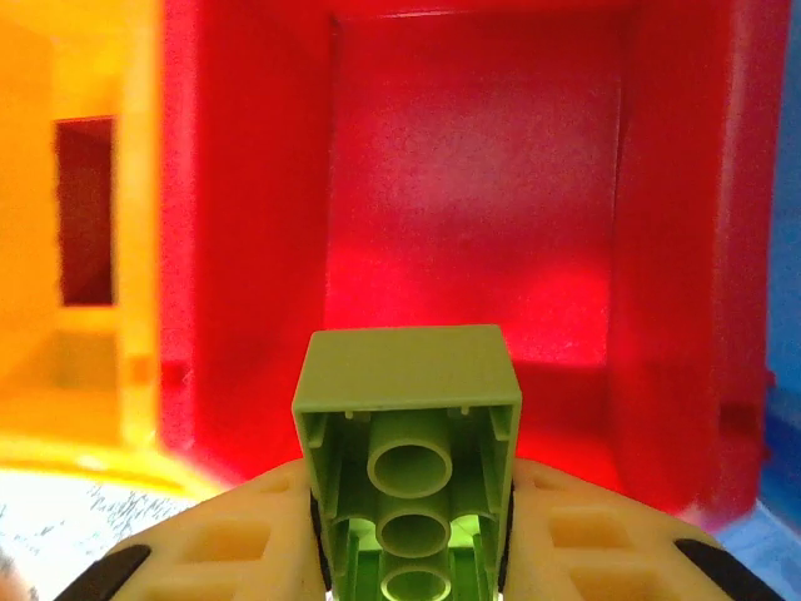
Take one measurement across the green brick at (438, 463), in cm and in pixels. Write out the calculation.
Real span ≈ 2.9 cm
Endpoints: (308, 463), (511, 463)
Apparent span = 511 - 308 = 203 px
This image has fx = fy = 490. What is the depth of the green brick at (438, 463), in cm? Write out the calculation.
Depth = focal length * real span / apparent span = 490 * 2.9 / 203 = 7.0 cm
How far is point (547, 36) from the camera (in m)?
0.158
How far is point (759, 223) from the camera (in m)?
0.084
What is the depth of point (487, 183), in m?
0.166
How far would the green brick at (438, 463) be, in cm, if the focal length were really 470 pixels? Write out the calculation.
Depth = focal length * real span / apparent span = 470 * 2.9 / 203 = 6.7 cm
